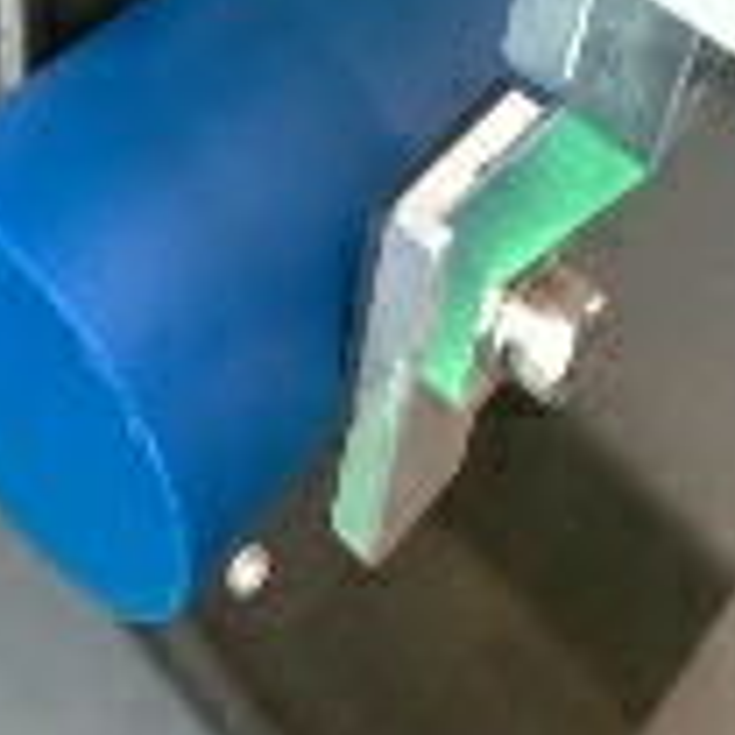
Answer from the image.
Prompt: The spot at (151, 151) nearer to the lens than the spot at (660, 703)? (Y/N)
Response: Y.

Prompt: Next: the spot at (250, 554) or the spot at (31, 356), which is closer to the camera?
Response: spot at (31, 356)

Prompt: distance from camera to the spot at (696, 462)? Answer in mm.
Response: 332

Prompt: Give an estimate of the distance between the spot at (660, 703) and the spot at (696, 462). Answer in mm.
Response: 60

